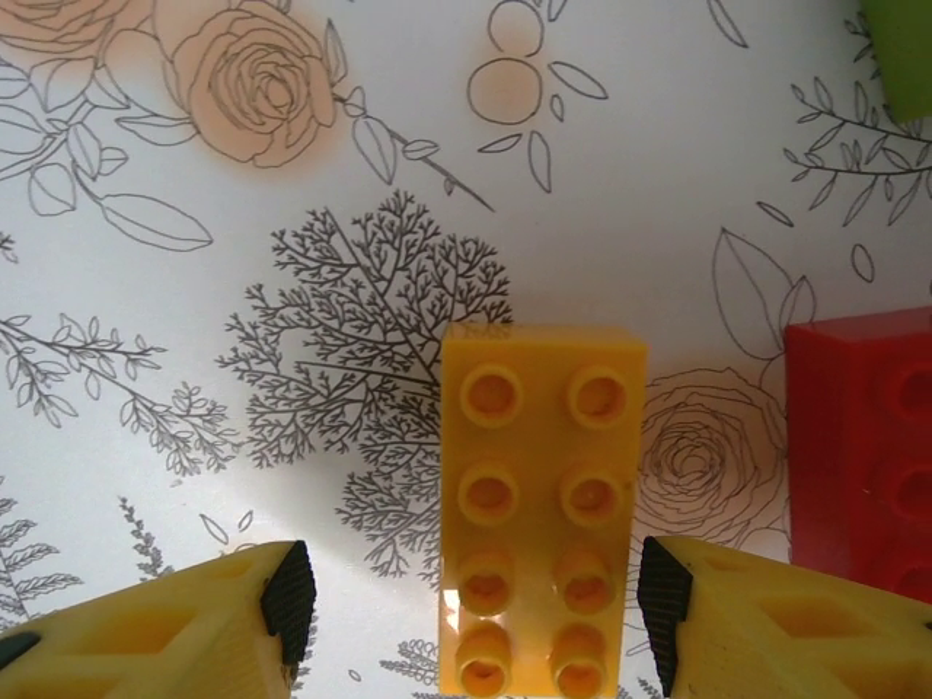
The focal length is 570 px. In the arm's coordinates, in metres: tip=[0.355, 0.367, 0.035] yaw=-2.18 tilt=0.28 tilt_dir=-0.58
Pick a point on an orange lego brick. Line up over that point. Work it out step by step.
Orange lego brick: at (542, 401)
Going straight down, the gripper lands at: (477, 565)
Offset right in the image ≈ 0.010 m
Offset up in the image ≈ 0.028 m
Image right, in the arm's axes = (cos(yaw), sin(yaw)) = (cos(-2.18), sin(-2.18)) = (-0.572, -0.820)
Image up, in the arm's axes = (-sin(yaw), cos(yaw)) = (0.820, -0.572)
Move = offset right · image right + offset up · image up = 0.010 · (-0.572, -0.820) + 0.028 · (0.820, -0.572) = (0.017, -0.024) m
New position = tip + move = (0.355, 0.367) + (0.017, -0.024) = (0.372, 0.343) m
Length of the move = √(0.017² + (-0.024)²) = 0.029 m
Lined up already (within 0.02 m)? 0.029 ≥ 0.02, so no
